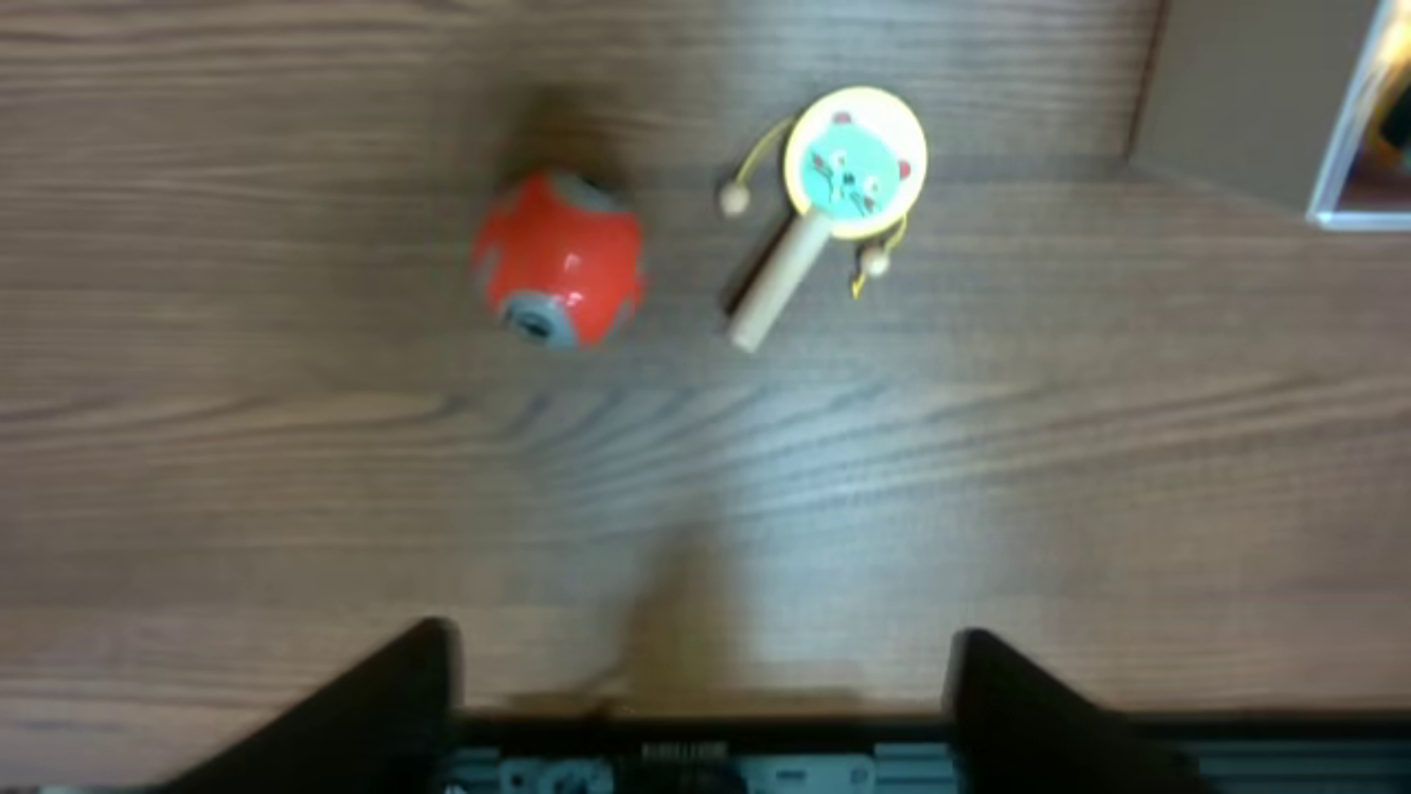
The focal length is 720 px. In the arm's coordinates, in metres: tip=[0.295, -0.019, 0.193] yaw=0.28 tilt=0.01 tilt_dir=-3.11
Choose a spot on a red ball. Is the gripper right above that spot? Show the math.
Red ball: at (556, 254)
Where the gripper would land: (715, 258)
Error right in the image ≈ -0.049 m
Error up in the image ≈ 0.015 m
Image right, in the arm's axes = (cos(yaw), sin(yaw)) = (cos(0.28), sin(0.28)) = (0.961, 0.276)
Image up, in the arm's axes = (-sin(yaw), cos(yaw)) = (-0.276, 0.961)
Move = error right × image right + error up × image up = -0.049 × (0.961, 0.276) + 0.015 × (-0.276, 0.961) = (-0.051, 0.001) m
Target = tip + move = (0.295, -0.019) + (-0.051, 0.001) = (0.244, -0.018) m
Distance to move = √((-0.051)² + 0.001²) = 0.051 m
Lined up (within 0.02 m)? 0.051 ≥ 0.02, so no
